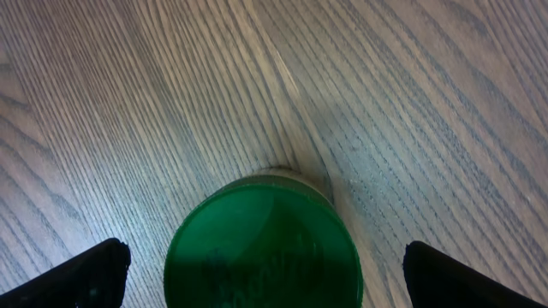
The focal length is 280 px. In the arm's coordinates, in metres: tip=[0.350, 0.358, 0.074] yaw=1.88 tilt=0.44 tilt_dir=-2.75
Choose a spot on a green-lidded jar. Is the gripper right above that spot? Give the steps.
Green-lidded jar: at (261, 244)
Spot straight below the gripper: (270, 254)
Offset right in the image: about -0.003 m
Offset up in the image: about 0.005 m
Image right, in the arm's axes = (cos(yaw), sin(yaw)) = (cos(1.88), sin(1.88)) = (-0.304, 0.953)
Image up, in the arm's axes = (-sin(yaw), cos(yaw)) = (-0.953, -0.304)
Move = offset right * image right + offset up * image up = -0.003 * (-0.304, 0.953) + 0.005 * (-0.953, -0.304) = (-0.004, -0.004) m
Target = tip + move = (0.350, 0.358) + (-0.004, -0.004) = (0.346, 0.354) m
Length of the move = sqrt((-0.004)^2 + (-0.004)^2) = 0.006 m
Lined up (within 0.02 m)? 0.006 < 0.02, so yes
